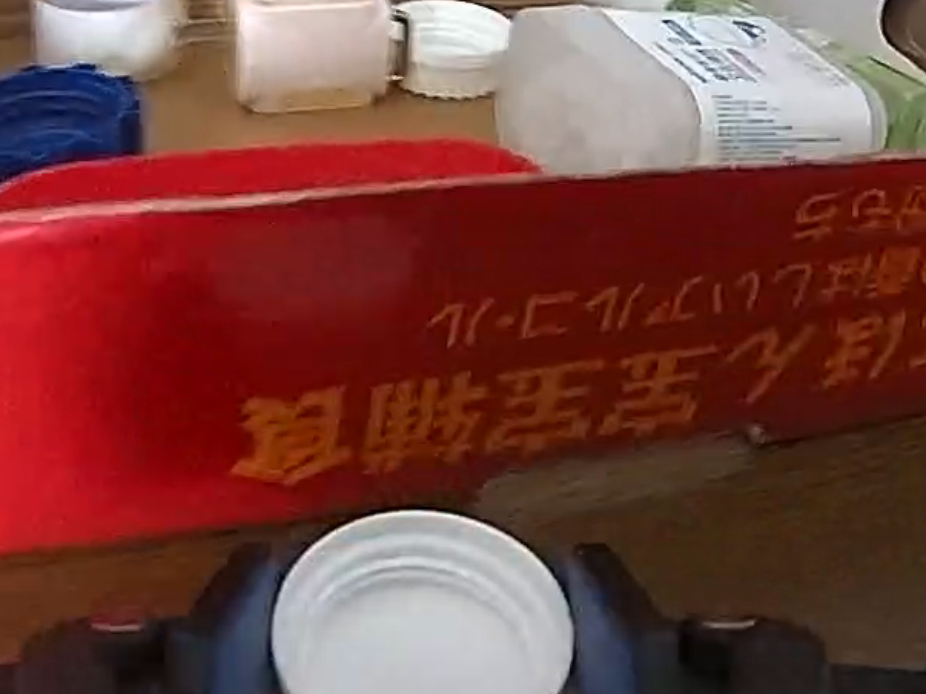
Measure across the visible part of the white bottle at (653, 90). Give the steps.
Physical size ~ 9.4 cm
Edge pixels: (499, 90), (865, 90)
Apparent size = 865 - 499 = 366 px
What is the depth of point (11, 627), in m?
0.175
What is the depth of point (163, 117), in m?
0.314
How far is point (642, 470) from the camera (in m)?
0.218
